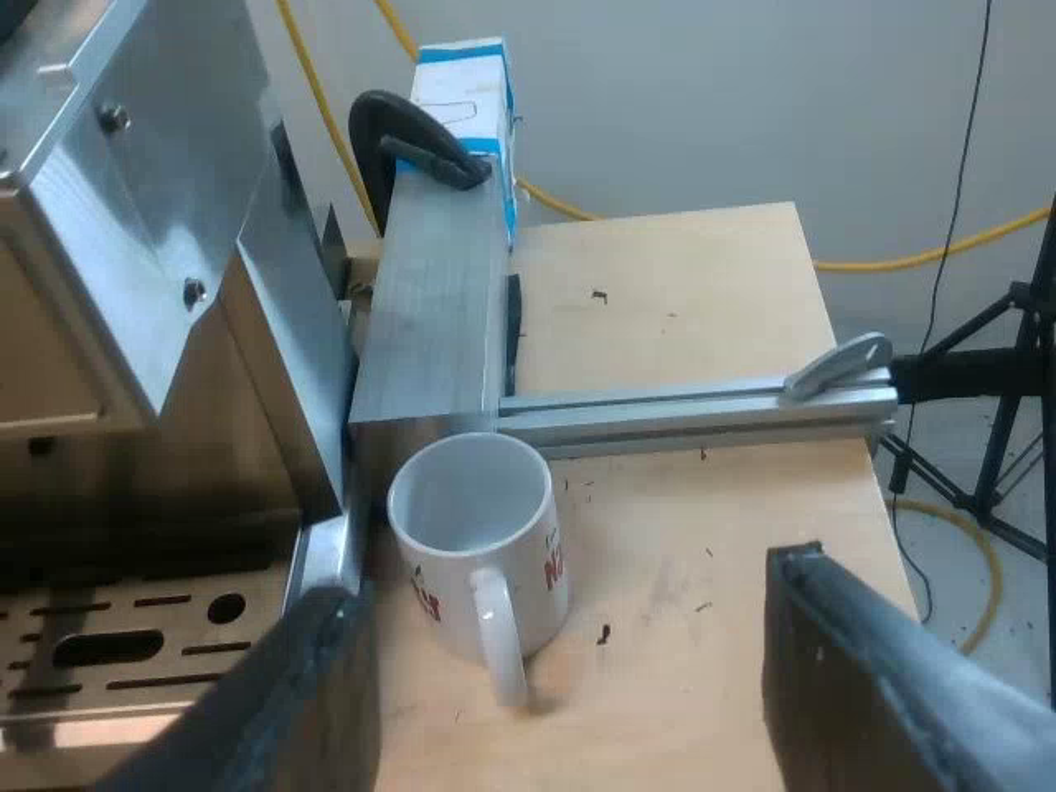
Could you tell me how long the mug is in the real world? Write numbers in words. one hundred thirty-seven millimetres
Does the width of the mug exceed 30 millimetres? yes
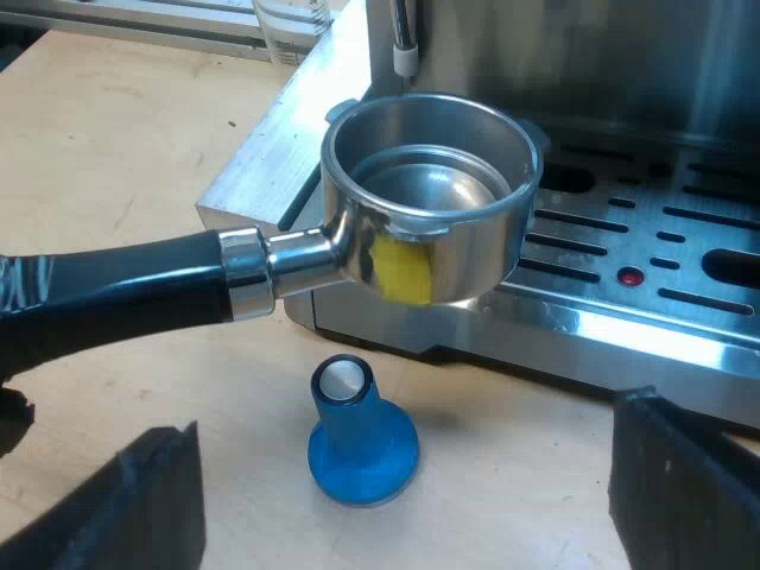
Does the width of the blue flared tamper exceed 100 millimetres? no
